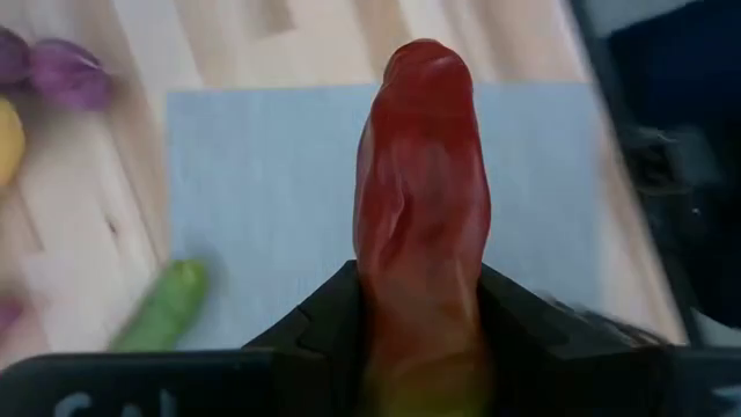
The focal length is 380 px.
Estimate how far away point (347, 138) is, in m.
0.31
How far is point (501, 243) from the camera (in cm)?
31.7
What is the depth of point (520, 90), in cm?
32.3
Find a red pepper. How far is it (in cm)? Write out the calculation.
Location: (423, 206)
Edges: (354, 228), (489, 227)
Size in pixels = sqrt((489 - 354)^2 + (228 - 227)^2) = 135 px
Physical size ≈ 3.1 cm
Distance = focal length * physical size / size in pixels = 380 * 3.1 / 135 = 8.7 cm
